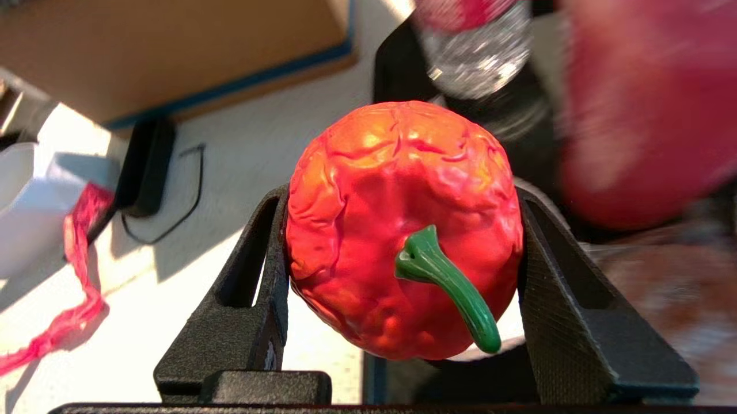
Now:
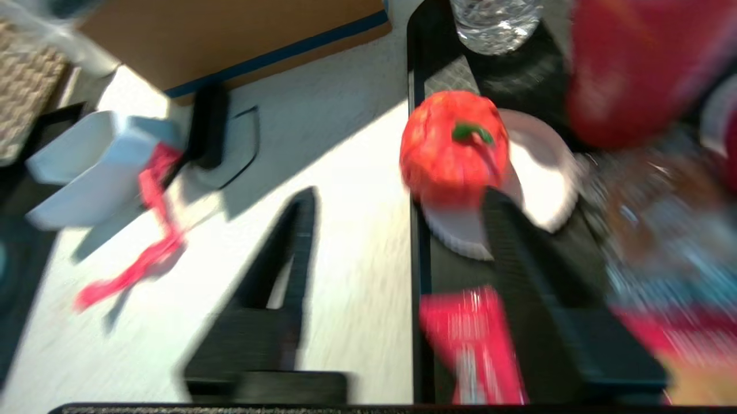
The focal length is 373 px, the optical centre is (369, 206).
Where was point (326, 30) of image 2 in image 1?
[283, 61]
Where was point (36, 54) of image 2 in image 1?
out of view
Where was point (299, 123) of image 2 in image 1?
[249, 166]
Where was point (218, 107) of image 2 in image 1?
[160, 144]
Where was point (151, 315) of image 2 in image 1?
[56, 399]
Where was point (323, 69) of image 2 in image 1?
[280, 104]
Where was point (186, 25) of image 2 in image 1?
[115, 53]
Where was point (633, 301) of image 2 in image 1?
out of view
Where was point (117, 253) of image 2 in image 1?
[30, 314]
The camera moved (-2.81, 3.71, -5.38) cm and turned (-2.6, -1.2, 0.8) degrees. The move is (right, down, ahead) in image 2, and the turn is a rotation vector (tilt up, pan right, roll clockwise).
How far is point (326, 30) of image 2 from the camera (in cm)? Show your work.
Same point in image 1: (283, 61)
Lens distortion: small
Without the rotation = (283, 61) rotated by (2.6, 1.2, -0.8) degrees = (287, 43)
Disparity in x = 287 - 326 = -39 px
Pixels from centre = 287 - 369 = -82 px
Depth = (focal length · move right - pixels from centre · move ahead) / disparity = (373 · (-2.81) - (-82) · (-5.38)) / (-39) = (-1048.13 - 441.16) / (-39) = -1489.29 / (-39) = 38.2 cm
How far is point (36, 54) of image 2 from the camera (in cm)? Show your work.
Same point in image 1: out of view, so can't triangulate
Depth ≈ 53.7 cm
